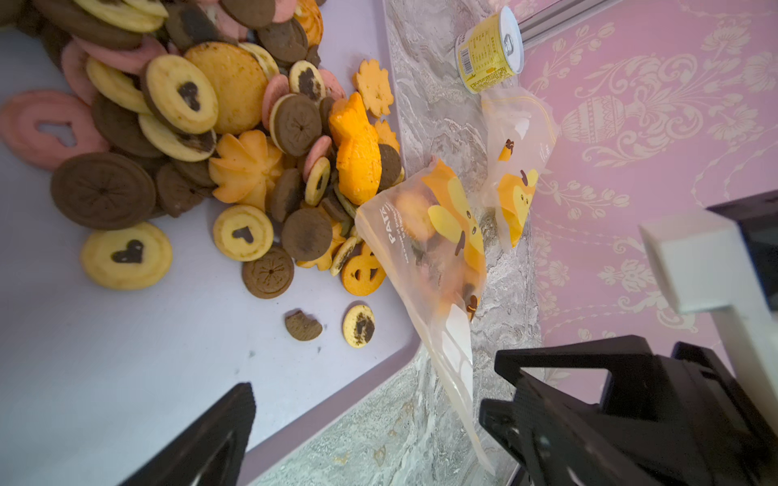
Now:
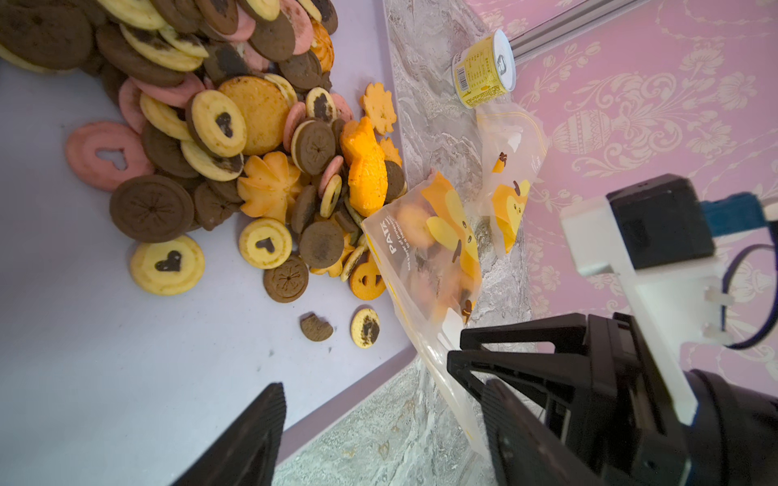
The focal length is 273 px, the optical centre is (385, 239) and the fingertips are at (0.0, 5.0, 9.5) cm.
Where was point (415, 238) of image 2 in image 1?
[414, 228]
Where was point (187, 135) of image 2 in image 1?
[145, 107]
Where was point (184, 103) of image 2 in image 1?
[139, 69]
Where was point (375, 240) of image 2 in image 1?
[372, 229]
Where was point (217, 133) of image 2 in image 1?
[179, 105]
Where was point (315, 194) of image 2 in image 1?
[299, 178]
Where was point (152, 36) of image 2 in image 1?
out of view
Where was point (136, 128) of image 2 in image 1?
[85, 99]
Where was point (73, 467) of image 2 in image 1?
out of view
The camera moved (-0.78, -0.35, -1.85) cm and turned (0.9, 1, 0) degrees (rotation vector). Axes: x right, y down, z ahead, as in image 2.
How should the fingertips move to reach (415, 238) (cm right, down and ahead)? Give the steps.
Match in image 1: (414, 228)
Lens distortion: small
Corrected for the turn = (414, 228) rotated by (-0.9, -1, 0) degrees = (409, 232)
Disparity in x = 409 − 415 = -6 px, too small to triangulate
Depth ≈ 22.1 cm
Right of the camera = (x − centre x) × depth ÷ focal length = (415 − 385) × 22.1 ÷ 273 = 2.4 cm
Down from the camera = (y − centre y) × depth ÷ focal length = (238 − 239) × 22.1 ÷ 273 = -0.1 cm
Offset = (right, down, depth) − fingertips = (2.4, -0.1, 22.1) − (0.0, 5.0, 9.5) = (2.4, -5.1, 12.6) cm
Between the fingers? no
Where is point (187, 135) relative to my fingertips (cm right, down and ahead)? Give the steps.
Match in image 1: (145, 107)
Lens distortion: small
Corrected for the turn = (145, 107) rotated by (-0.9, -1, 0) degrees = (138, 110)
Disparity in x = 138 − 187 = -49 px
Pixels from centre = 138 − 385 = -247 px
Depth = (focal length × move right − pixels from centre × move ahead) ÷ disparity = (273 × (-0.78) − (-247) × (-1.85)) ÷ (-49) = (-212.94 − 456.95) ÷ (-49) = -669.89 ÷ (-49) = 13.7 cm
Right of the camera ≈ -10.0 cm
Down from the camera ≈ -4.9 cm
Offset = (right, down, depth) − fingertips = (-10.0, -4.9, 13.7) − (0.0, 5.0, 9.5) = (-10.0, -9.9, 4.2) cm
Between the fingers? no
